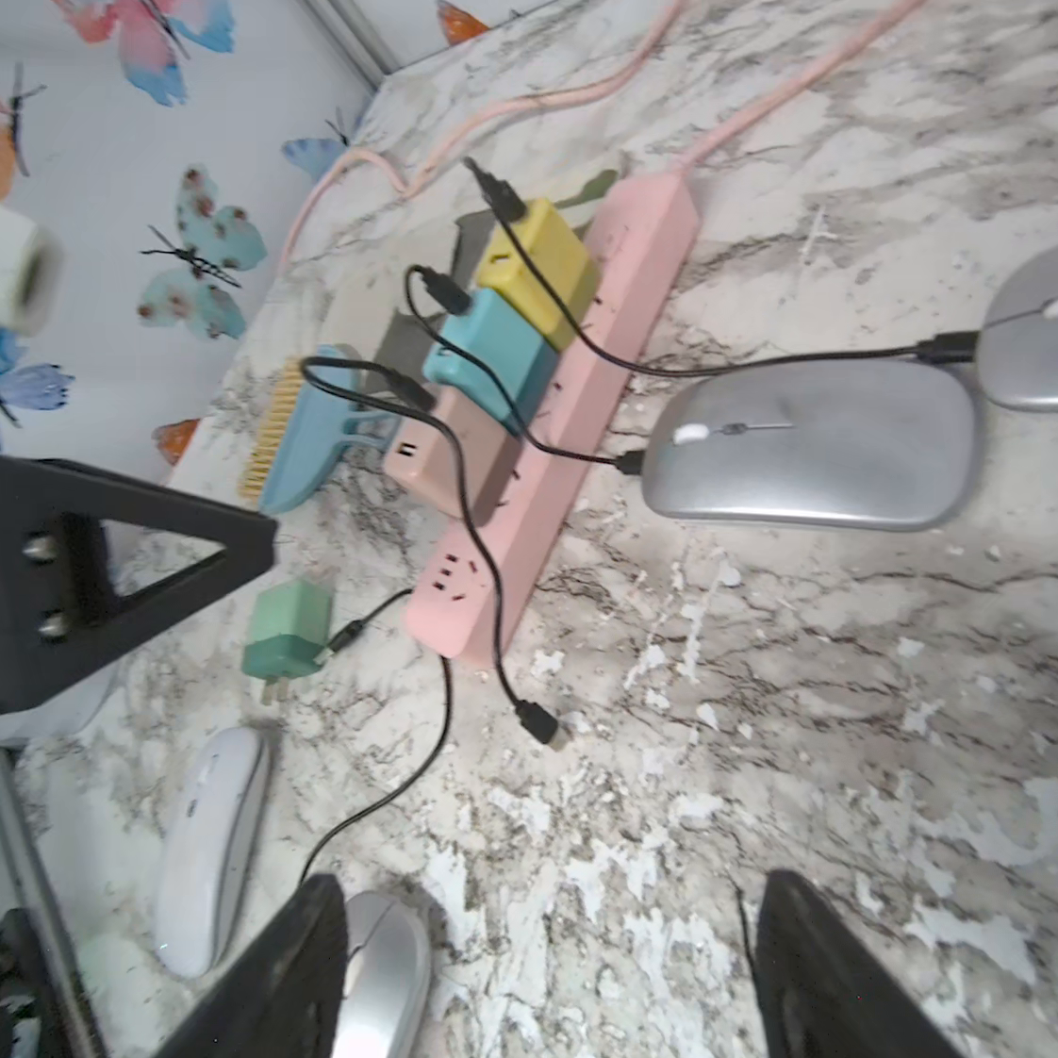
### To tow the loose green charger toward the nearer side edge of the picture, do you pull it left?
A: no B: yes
B

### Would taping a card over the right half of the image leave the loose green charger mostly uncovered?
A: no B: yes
B

